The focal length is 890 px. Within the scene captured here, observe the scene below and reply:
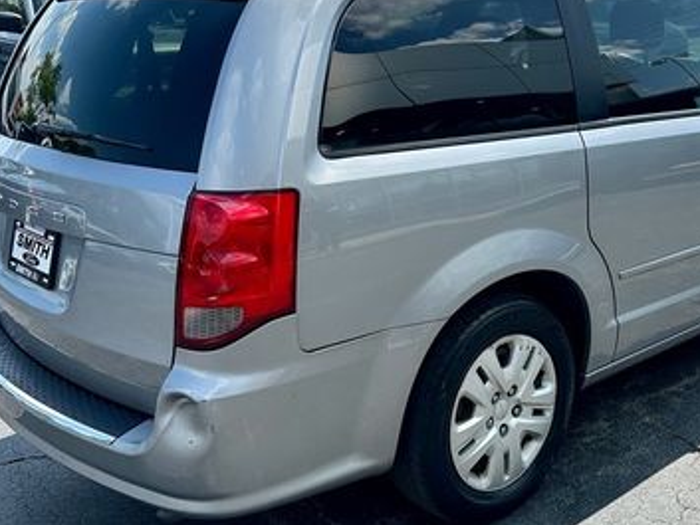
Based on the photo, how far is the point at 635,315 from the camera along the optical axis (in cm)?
321

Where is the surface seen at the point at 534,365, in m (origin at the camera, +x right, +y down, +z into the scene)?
(0.60, 0.34, 2.88)

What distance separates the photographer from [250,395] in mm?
2264

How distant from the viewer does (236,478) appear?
2320 mm

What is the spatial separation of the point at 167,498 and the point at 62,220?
0.83 m

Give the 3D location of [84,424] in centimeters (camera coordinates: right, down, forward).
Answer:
(-71, 44, 253)

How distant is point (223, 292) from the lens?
2229mm

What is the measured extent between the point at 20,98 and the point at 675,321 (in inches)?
100

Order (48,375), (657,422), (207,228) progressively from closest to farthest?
(207,228), (48,375), (657,422)

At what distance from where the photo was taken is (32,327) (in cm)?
281

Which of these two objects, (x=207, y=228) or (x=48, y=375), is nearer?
(x=207, y=228)

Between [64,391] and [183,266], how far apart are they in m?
0.71

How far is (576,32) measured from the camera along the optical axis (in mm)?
2910

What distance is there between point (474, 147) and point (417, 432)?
33.6 inches

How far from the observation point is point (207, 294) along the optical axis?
88.1 inches

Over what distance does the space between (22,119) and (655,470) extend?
252 cm

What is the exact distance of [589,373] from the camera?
3162mm

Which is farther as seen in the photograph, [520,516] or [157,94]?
[520,516]

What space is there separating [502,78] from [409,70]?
372mm

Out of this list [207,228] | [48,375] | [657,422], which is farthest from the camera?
[657,422]

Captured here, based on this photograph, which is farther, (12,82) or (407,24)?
(12,82)

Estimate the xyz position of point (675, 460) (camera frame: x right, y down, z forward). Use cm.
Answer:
(122, 75, 326)

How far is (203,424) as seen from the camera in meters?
2.25
